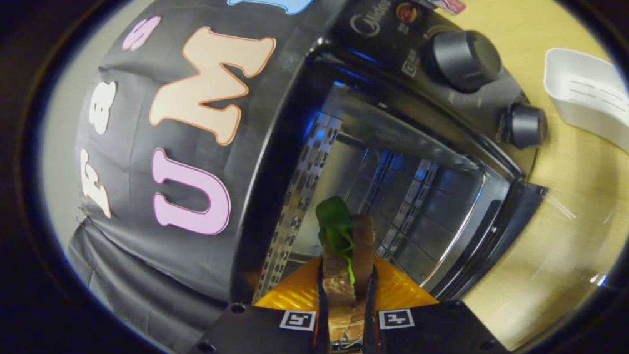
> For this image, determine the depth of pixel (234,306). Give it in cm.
6.8 cm
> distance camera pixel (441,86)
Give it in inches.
2.7 in
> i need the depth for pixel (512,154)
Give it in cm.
8.2 cm
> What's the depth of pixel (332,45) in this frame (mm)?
59 mm
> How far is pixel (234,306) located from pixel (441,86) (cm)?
14.4 cm
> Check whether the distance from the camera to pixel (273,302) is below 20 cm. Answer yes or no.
yes
